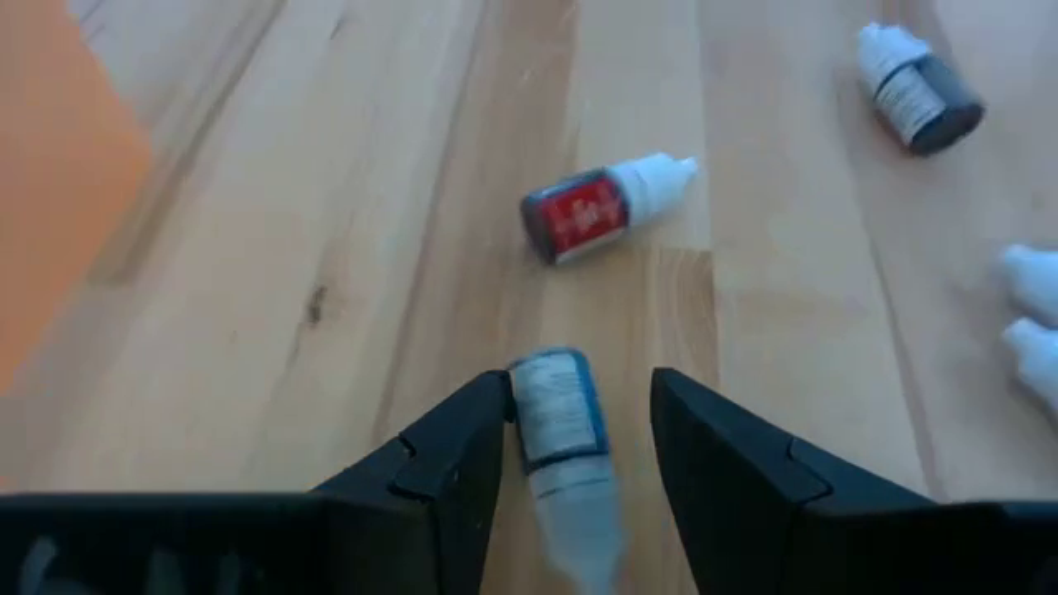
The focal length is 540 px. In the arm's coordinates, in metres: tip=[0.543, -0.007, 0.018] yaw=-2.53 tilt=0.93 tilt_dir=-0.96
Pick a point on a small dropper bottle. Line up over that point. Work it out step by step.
Small dropper bottle: pixel (559, 433)
Spot straight below the gripper: (581, 395)
Offset right in the image ≈ -0.004 m
Offset up in the image ≈ -0.008 m
Image right, in the arm's axes = (cos(yaw), sin(yaw)) = (cos(-2.53), sin(-2.53)) = (-0.819, -0.574)
Image up, in the arm's axes = (-sin(yaw), cos(yaw)) = (0.574, -0.819)
Move = offset right × image right + offset up × image up = -0.004 × (-0.819, -0.574) + (-0.008) × (0.574, -0.819) = (-0.001, 0.009) m
Goal = tip + move = (0.543, -0.007) + (-0.001, 0.009) = (0.542, 0.002) m
Distance to move = √((-0.001)² + 0.009²) = 0.009 m
Lined up already (within 0.02 m)? 0.009 < 0.02, so yes
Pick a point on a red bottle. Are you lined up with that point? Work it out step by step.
Red bottle: pixel (599, 205)
Spot straight below the gripper: (581, 395)
Offset right in the image ≈ 0.007 m
Offset up in the image ≈ 0.049 m
Image right, in the arm's axes = (cos(yaw), sin(yaw)) = (cos(-2.53), sin(-2.53)) = (-0.819, -0.574)
Image up, in the arm's axes = (-sin(yaw), cos(yaw)) = (0.574, -0.819)
Move = offset right × image right + offset up × image up = 0.007 × (-0.819, -0.574) + 0.049 × (0.574, -0.819) = (0.022, -0.044) m
Goal = tip + move = (0.543, -0.007) + (0.022, -0.044) = (0.565, -0.051) m
Distance to move = √(0.022² + (-0.044)²) = 0.049 m
Lined up (within 0.02 m)? 0.049 ≥ 0.02, so no
